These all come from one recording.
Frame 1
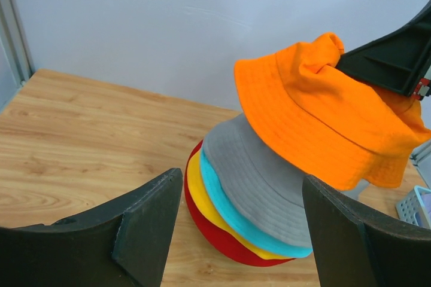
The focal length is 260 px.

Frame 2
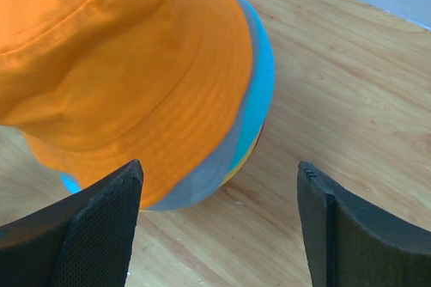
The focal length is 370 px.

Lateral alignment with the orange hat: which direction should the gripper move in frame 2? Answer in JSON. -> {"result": "left"}
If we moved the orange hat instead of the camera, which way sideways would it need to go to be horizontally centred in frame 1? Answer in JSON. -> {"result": "left"}
